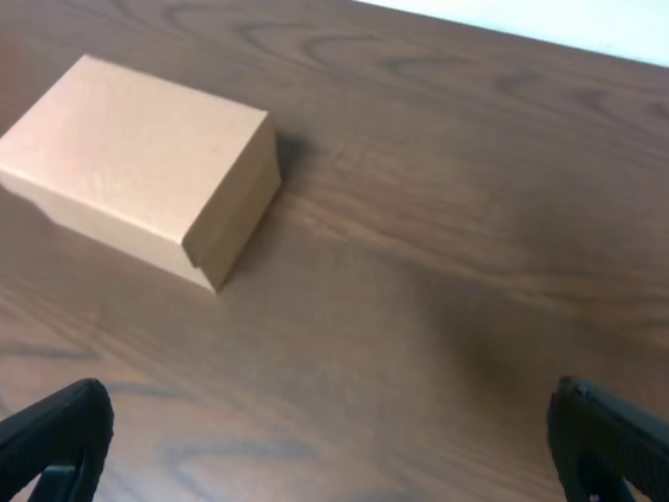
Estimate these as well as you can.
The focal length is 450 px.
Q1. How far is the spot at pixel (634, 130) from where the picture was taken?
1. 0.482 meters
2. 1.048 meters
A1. 1

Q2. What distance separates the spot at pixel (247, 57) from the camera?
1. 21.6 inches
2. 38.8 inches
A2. 1

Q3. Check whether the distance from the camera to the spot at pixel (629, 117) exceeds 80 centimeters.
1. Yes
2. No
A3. 2

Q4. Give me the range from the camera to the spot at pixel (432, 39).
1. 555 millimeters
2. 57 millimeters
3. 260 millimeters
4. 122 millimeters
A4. 1

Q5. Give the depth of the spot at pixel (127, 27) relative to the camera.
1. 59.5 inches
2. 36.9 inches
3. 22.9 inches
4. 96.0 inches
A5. 3

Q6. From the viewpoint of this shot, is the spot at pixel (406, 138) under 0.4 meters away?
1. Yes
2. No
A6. 2

